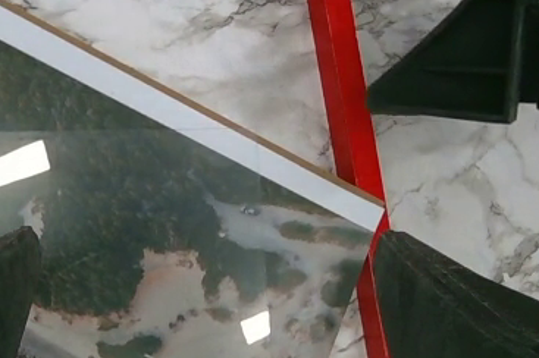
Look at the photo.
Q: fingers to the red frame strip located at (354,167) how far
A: 22.8 centimeters
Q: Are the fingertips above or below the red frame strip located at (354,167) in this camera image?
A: below
